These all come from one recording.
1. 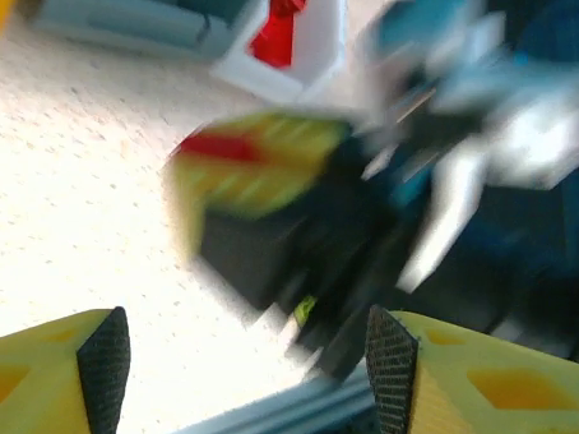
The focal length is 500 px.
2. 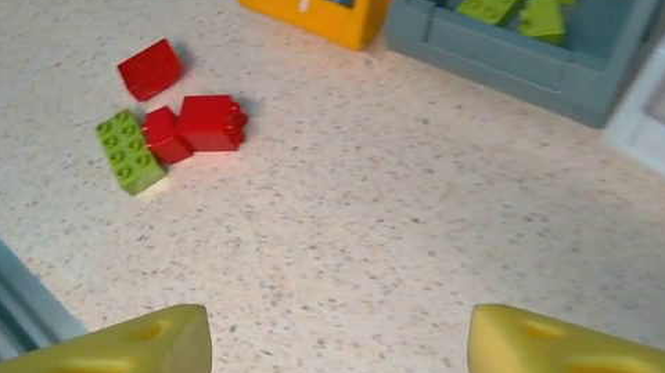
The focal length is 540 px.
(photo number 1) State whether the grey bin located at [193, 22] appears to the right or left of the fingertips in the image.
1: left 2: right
1
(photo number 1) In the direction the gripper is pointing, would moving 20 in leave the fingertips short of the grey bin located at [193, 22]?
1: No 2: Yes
1
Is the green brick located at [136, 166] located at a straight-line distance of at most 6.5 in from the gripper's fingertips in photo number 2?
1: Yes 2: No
2
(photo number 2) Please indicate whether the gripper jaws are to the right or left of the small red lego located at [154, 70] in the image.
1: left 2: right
2
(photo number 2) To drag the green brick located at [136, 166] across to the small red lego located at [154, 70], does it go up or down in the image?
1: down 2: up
2
